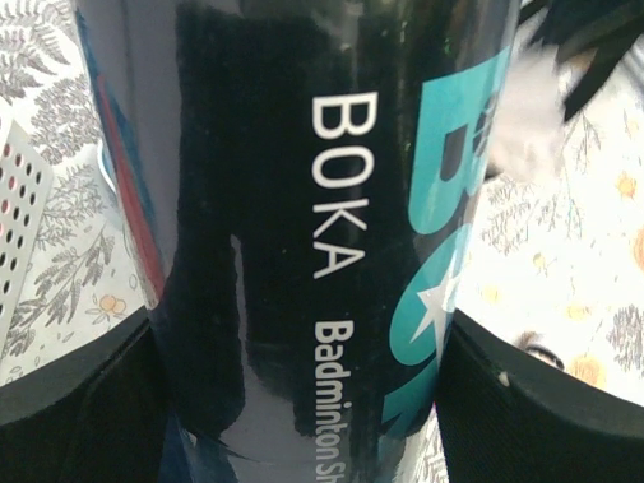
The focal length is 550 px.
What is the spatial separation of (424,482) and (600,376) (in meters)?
0.137

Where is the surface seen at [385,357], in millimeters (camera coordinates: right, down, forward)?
(11, 20, 96)

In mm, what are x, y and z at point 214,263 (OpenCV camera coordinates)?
(-16, 3, 82)

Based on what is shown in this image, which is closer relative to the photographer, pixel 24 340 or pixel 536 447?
pixel 536 447

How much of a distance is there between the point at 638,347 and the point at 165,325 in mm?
368

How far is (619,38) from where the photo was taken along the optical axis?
0.244m

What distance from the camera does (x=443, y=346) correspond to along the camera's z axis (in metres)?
0.109

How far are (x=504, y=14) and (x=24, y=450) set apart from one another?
3.14 inches

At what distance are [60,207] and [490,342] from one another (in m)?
0.347

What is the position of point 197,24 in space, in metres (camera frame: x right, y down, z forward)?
(-0.014, -0.024, 0.061)

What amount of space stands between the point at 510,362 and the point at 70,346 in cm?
32.9

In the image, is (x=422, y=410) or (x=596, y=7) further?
(x=596, y=7)

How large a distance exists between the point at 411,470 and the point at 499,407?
5.4 centimetres

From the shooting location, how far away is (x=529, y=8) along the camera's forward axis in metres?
0.388

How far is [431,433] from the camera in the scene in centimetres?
35.3

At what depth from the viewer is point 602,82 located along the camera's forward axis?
0.402 m

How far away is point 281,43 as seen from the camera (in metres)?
0.061

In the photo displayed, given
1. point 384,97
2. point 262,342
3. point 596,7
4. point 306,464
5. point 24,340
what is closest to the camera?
point 384,97

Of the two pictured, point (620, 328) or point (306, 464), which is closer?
point (306, 464)

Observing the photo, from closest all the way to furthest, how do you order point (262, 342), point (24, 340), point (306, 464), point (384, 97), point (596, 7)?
point (384, 97)
point (262, 342)
point (306, 464)
point (596, 7)
point (24, 340)

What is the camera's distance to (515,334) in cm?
36.9

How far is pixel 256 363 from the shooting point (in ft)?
0.303

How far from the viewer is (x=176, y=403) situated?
0.114 metres
